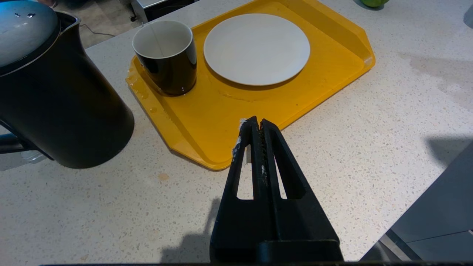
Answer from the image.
### A card covers exactly one half of the image, right or left. Which half must it be if the black mug at pixel (163, 44) is hidden?
left

### If the kettle at pixel (66, 115) were turned to face toward the black mug at pixel (163, 44), which way would it face in the image, right or left?
right

